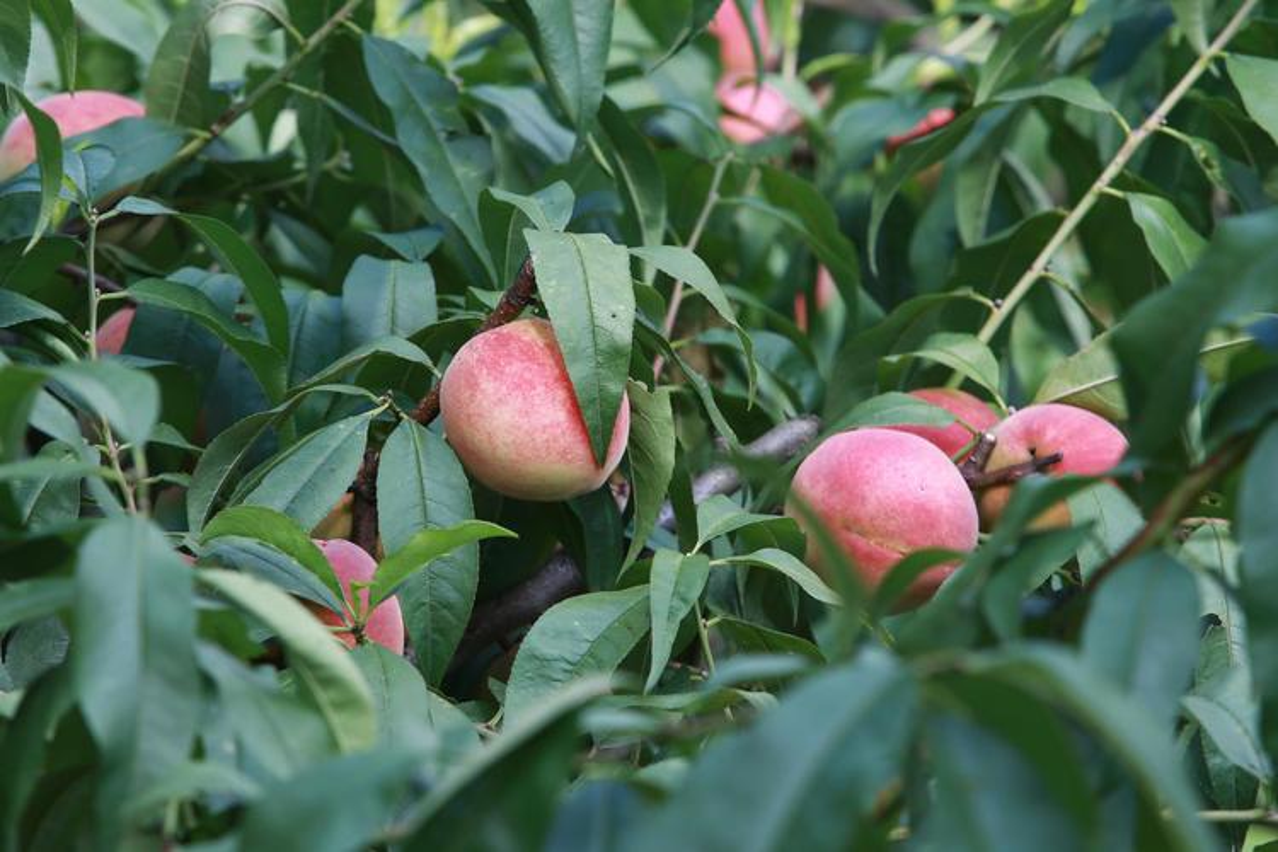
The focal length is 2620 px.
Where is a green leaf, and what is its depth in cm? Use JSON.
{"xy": [135, 656], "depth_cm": 74.5}
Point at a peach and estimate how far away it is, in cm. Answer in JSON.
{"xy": [885, 503], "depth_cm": 104.5}
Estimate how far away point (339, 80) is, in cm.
126.2
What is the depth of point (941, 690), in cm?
70.9
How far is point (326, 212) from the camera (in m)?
1.325
